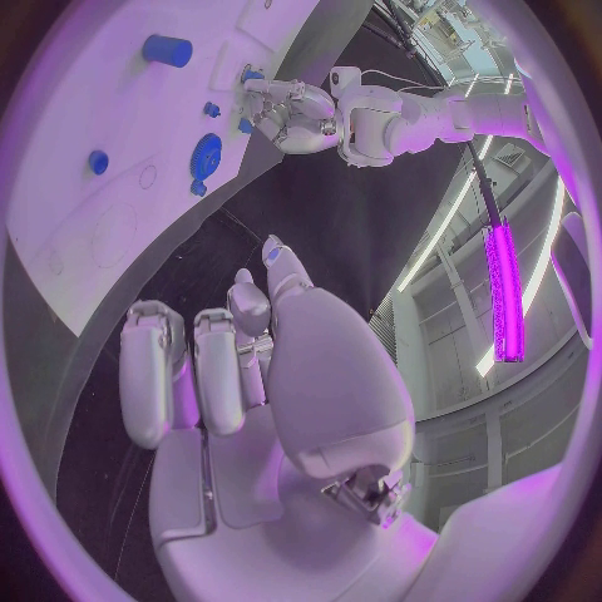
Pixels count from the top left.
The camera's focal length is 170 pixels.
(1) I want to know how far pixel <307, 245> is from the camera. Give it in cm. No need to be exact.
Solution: Roughly 109 centimetres.
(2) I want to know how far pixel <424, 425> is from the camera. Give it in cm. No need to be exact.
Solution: Roughly 126 centimetres.
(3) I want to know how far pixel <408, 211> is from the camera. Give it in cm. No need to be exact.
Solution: Roughly 101 centimetres.
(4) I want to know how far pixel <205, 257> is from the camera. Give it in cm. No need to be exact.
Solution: Roughly 74 centimetres.
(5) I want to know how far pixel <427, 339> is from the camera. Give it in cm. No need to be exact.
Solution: Roughly 242 centimetres.
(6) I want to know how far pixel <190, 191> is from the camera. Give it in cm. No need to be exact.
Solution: Roughly 22 centimetres.
